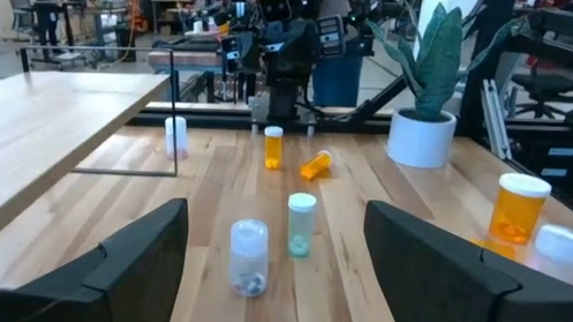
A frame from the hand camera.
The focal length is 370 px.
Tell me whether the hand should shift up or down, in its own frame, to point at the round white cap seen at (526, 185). down
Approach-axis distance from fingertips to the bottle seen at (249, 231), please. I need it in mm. 185 mm
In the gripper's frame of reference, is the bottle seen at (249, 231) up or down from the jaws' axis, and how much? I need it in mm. down 119 mm
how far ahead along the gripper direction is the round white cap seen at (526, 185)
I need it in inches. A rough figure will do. 10 in
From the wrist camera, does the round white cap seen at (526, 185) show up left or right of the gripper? right
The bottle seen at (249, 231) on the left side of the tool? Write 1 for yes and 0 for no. 1
